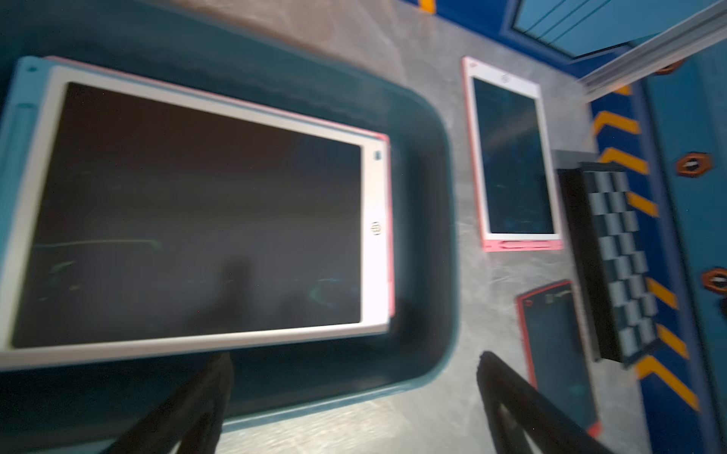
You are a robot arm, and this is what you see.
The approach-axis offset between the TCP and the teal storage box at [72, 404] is 0.035 m.
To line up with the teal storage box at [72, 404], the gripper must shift left.
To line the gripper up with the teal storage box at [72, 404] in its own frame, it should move 0.184 m to the left and 0.085 m down.
